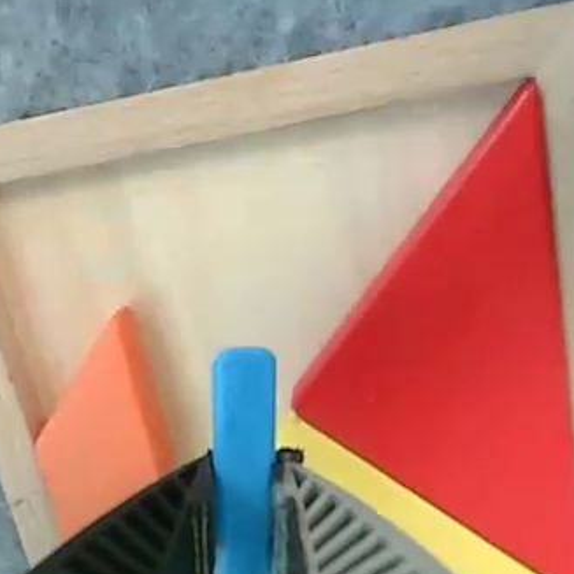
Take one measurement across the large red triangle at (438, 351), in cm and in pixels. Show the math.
Physical span ~ 4.3 cm
Opposite edges: (311, 365), (564, 339)
Span in pixels = sqrt((564 - 311)**2 + (365 - 339)**2) = 254 px
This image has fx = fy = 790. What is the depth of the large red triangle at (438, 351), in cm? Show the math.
Depth = focal length * physical span / span in pixels = 790 * 4.3 / 254 = 13.4 cm
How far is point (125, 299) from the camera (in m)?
0.152
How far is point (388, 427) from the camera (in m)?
0.144
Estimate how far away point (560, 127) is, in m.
0.124
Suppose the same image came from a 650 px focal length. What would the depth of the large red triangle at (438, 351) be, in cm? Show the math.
Depth = focal length * physical span / span in pixels = 650 * 4.3 / 254 = 11.0 cm
